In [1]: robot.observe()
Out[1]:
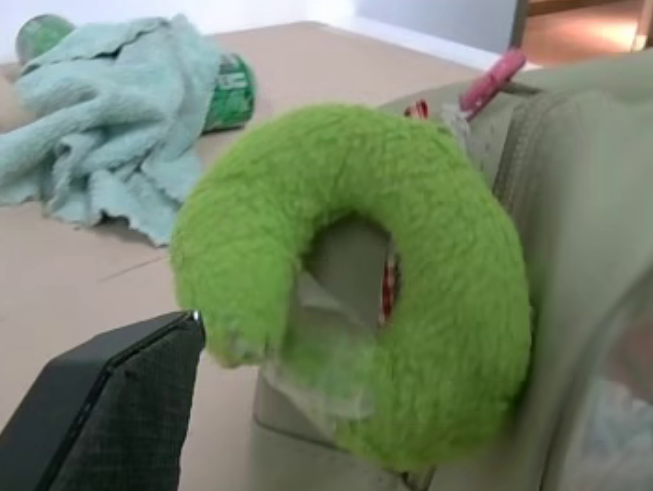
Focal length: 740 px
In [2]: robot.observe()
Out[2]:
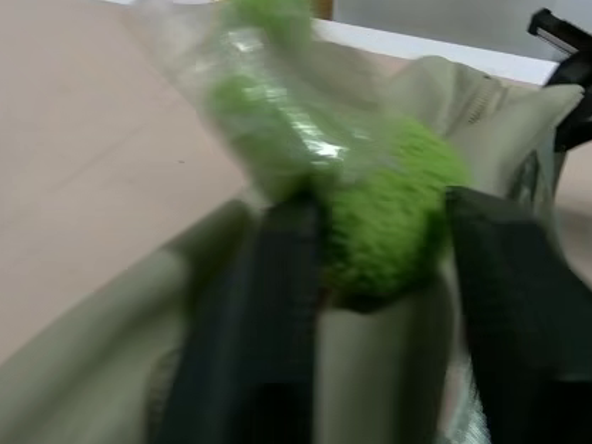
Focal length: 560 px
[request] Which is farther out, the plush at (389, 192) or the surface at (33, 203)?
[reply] the surface at (33, 203)
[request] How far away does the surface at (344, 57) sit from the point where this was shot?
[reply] The surface at (344, 57) sits about 4.2 inches away.
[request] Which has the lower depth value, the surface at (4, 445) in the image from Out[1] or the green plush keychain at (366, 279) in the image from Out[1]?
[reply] The surface at (4, 445) in the image from Out[1] is closer.
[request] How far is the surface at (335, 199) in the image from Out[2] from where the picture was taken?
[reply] I'd estimate 3.8 inches.
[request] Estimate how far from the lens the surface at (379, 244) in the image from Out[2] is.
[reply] 3.8 inches.
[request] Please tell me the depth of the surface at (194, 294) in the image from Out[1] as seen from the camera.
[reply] It's about 5.3 inches away.
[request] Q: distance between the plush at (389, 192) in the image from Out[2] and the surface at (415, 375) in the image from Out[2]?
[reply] Best guess: 1.2 inches.
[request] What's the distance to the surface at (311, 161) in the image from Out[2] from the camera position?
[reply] That's 3.7 inches.
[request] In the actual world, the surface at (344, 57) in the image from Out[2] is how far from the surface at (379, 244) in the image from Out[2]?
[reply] Best guess: 1.5 inches.
